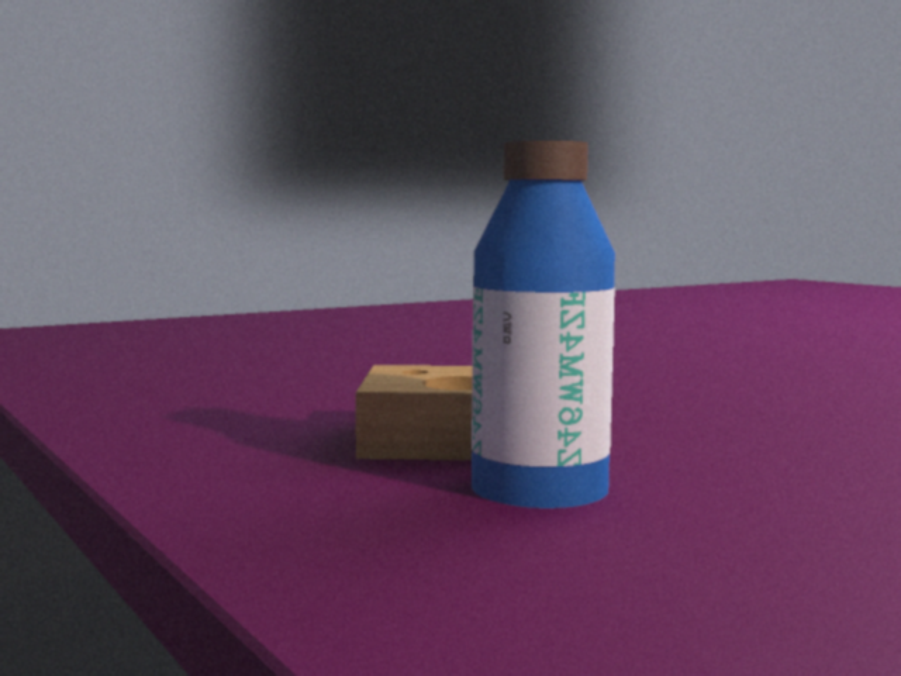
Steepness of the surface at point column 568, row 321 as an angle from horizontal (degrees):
90°
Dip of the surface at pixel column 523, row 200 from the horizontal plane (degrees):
63°
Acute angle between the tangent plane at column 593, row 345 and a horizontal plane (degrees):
90°
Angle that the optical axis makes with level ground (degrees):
8°
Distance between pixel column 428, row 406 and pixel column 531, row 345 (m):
0.08 metres
